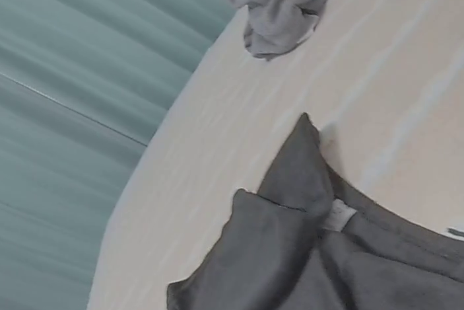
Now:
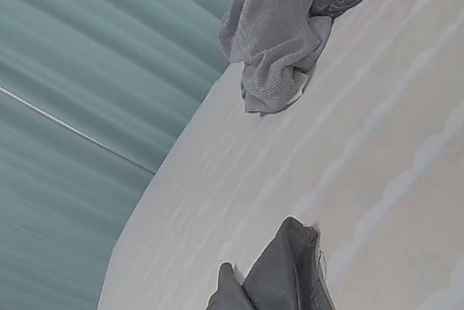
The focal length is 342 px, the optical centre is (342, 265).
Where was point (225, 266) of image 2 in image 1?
[238, 192]
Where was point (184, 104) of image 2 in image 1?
[177, 76]
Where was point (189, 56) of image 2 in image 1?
[182, 26]
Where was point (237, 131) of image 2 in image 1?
[242, 78]
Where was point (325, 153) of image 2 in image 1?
[347, 74]
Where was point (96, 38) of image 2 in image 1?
[86, 11]
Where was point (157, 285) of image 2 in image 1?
[159, 241]
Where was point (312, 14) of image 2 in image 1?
out of view
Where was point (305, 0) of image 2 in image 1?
out of view
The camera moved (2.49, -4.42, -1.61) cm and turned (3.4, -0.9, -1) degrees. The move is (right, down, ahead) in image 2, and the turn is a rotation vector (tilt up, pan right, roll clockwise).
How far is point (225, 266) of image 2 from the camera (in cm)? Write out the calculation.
In image 1: (238, 192)
Lens distortion: small
Without the rotation = (238, 192) rotated by (-3.4, 0.9, 1) degrees = (246, 212)
Parallax in y = 212 - 266 = -54 px
Pixels from centre = 212 - 265 = -53 px
Depth = (focal length × move down - pixels from centre × move ahead) / parallax = (342 × (-4.42) - (-53) × (-1.61)) / (-54) = (-1511.64 - 85.33) / (-54) = -1596.97 / (-54) = 29.6 cm
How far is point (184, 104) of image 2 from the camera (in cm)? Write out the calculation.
In image 1: (177, 76)
Lens distortion: too large to triangulate
Depth ≈ 145.8 cm
